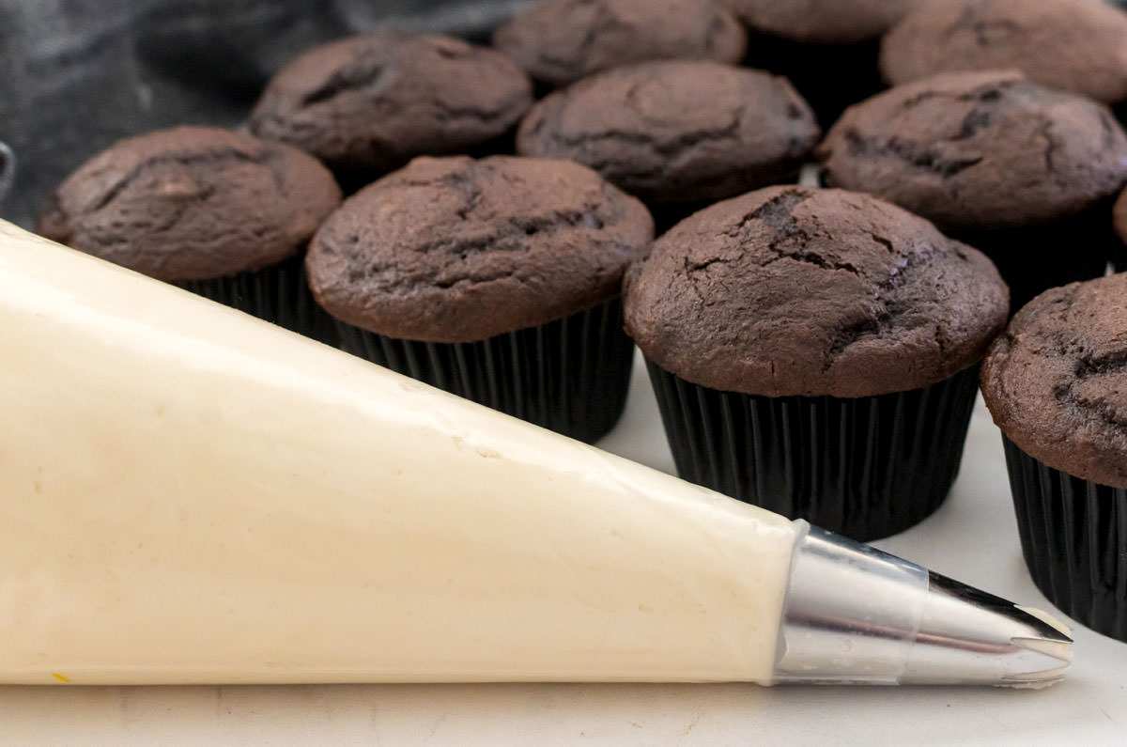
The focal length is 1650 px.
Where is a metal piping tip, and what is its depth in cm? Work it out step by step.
Pixel: (906, 625)
Endpoints: (787, 602), (1071, 657)
Apparent size = √((1071 − 787)² + (657 − 602)²) = 289 px
Actual size ≈ 4.5 cm
Distance from the camera = focal length × actual size ÷ apparent size = 1650 × 4.5 ÷ 289 = 25.7 cm
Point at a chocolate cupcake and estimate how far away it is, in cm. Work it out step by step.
Pixel: (817, 352)
Endpoints: (644, 261), (963, 437)
Apparent size = √((963 − 644)² + (437 − 261)²) = 364 px
Actual size ≈ 6.5 cm
Distance from the camera = focal length × actual size ÷ apparent size = 1650 × 6.5 ÷ 364 = 29.5 cm
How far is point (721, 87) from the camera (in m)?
0.38
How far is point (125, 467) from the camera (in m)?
0.26
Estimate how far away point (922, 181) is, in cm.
33.9
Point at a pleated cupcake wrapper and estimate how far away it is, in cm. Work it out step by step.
Pixel: (823, 450)
Endpoints: (667, 437), (958, 461)
Apparent size = √((958 − 667)² + (461 − 437)²) = 292 px
Actual size ≈ 5.4 cm
Distance from the camera = focal length × actual size ÷ apparent size = 1650 × 5.4 ÷ 292 = 30.5 cm
